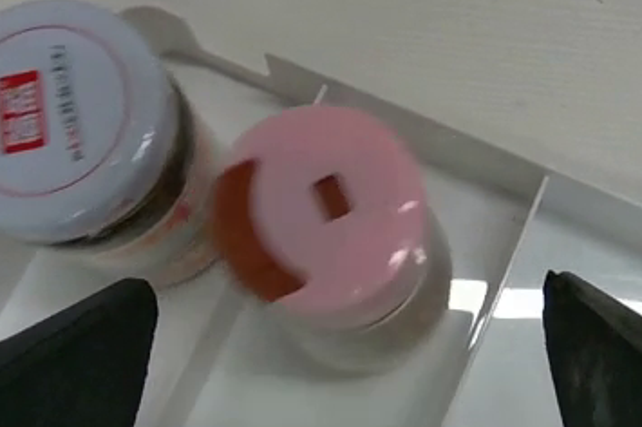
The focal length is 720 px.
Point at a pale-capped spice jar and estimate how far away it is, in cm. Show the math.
Location: (62, 134)
Edge pixels: (45, 245), (125, 22)
Span in pixels = √((125 − 45)² + (245 − 22)²) = 237 px
Real span ≈ 5.8 cm
Depth = focal length × real span ÷ span in pixels = 720 × 5.8 ÷ 237 = 17.6 cm
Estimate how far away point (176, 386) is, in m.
0.24
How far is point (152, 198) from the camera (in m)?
0.18
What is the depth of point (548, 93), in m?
0.27
